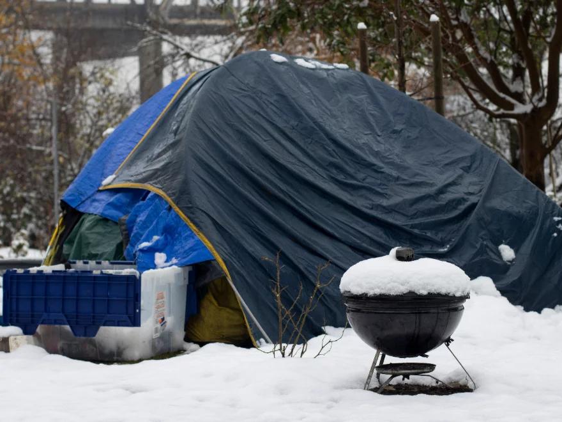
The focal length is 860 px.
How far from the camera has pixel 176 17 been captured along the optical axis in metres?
23.6

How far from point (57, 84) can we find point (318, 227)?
45.3 feet

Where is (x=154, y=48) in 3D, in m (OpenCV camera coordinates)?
(-3.07, -3.94, 20.95)

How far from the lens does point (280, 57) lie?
7.80 metres

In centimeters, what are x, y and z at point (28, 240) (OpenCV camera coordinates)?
(-473, 54, 1628)

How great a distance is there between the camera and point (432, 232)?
7.17 meters

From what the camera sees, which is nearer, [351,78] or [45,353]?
[45,353]

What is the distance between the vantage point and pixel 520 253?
23.5ft

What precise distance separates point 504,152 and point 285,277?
11816mm

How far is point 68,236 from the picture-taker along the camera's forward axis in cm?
746

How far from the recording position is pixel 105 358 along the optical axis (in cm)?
571

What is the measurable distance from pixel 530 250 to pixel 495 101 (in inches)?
183

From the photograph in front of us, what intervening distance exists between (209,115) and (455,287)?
311cm

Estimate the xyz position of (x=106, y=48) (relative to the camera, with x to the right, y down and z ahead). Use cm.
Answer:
(-483, -450, 2404)

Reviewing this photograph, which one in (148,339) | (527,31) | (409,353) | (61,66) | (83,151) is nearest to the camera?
(409,353)

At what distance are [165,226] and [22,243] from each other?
6650mm

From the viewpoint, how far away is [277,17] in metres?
10.7

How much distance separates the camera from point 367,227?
7.01 meters

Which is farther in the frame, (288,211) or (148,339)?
(288,211)

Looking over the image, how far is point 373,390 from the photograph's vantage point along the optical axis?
4.69 m

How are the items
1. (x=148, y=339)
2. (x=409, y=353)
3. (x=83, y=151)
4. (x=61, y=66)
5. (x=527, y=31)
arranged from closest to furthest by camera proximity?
(x=409, y=353) → (x=148, y=339) → (x=527, y=31) → (x=83, y=151) → (x=61, y=66)

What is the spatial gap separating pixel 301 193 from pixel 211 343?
58.0 inches
